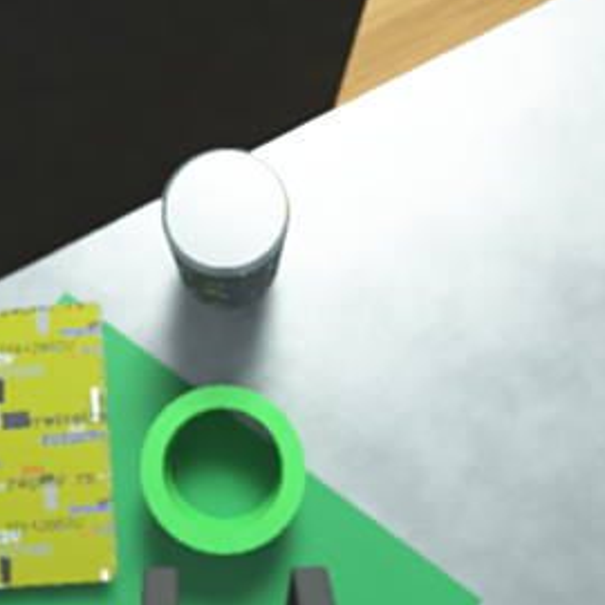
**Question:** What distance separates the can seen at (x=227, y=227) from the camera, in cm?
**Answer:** 35.4 cm

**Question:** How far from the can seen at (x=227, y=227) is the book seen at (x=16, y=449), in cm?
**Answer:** 21.7 cm

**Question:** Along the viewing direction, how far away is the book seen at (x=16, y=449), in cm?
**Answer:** 40.7 cm

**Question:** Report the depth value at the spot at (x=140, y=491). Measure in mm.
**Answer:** 425 mm

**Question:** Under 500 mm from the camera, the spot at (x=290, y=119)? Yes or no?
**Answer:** no

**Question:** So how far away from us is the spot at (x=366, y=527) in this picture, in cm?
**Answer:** 43.6 cm

